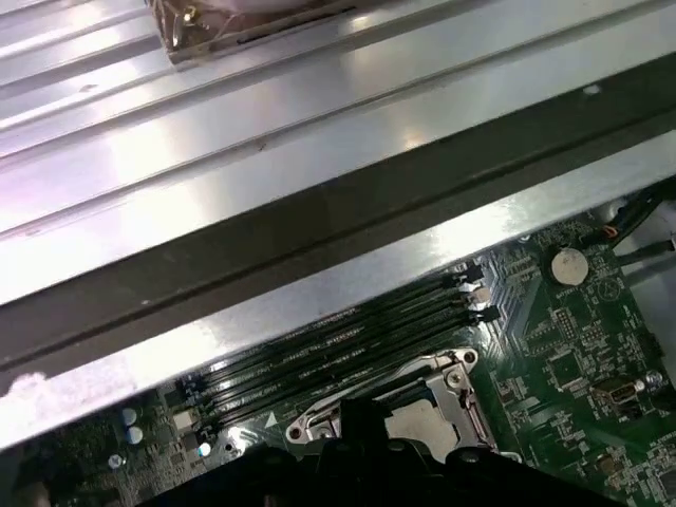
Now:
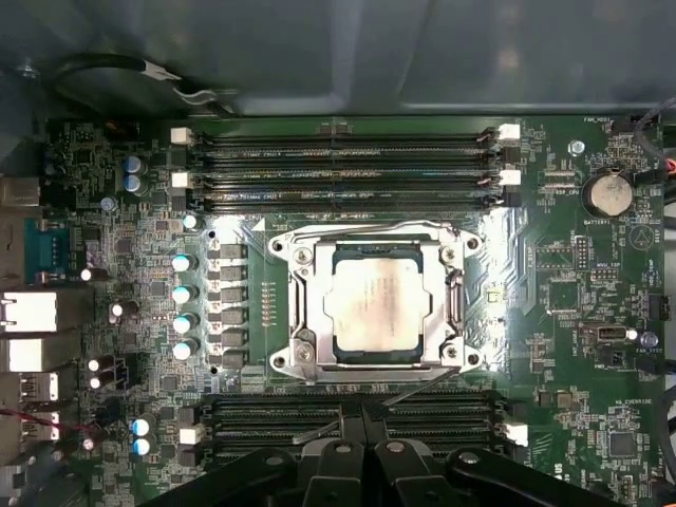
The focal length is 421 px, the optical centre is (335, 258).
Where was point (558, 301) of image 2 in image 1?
[563, 376]
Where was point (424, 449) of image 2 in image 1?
on the gripper
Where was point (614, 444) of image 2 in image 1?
[666, 484]
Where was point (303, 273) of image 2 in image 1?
hidden
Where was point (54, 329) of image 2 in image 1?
out of view
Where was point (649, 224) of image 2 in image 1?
[609, 275]
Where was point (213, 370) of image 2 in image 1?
out of view
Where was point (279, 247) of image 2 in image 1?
[297, 434]
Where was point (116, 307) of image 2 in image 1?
out of view
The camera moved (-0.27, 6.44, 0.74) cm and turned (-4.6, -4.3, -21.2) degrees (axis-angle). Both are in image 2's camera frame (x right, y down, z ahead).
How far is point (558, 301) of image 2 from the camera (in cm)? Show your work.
Match in image 1: (563, 376)
Lens distortion: small
Without the rotation = (563, 376) rotated by (4.6, 4.3, 21.2) degrees = (544, 425)
Shift in y = 425 - 301 = 124 px
Pixels from centre = 425 - 258 = 167 px
Depth = (focal length × move down - pixels from centre × move ahead) / shift = (421 × 6.44 - 167 × 0.74) / 124 = (2711.24 - 123.58) / 124 = 2587.66 / 124 = 20.9 cm
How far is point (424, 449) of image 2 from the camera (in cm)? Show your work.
Match in image 1: it moves with the camera, so can't triangulate
Depth ≈ 11.8 cm
